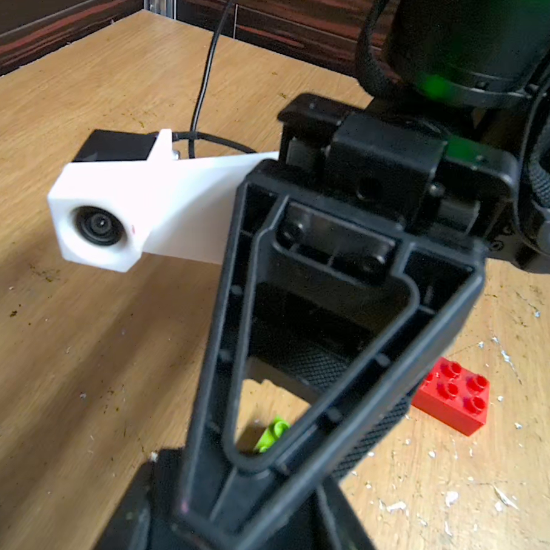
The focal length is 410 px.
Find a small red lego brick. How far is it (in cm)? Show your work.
Position in the image: (454, 392)
Opposite edges: (442, 421), (471, 371)
Span in pixels = √((471 - 442)² + (421 - 371)²) = 58 px
Actual span ≈ 3.6 cm
Depth = focal length × actual span / span in pixels = 410 × 3.6 / 58 = 25.4 cm
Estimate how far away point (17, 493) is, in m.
0.213
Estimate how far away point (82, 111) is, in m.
0.460
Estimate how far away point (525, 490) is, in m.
0.243
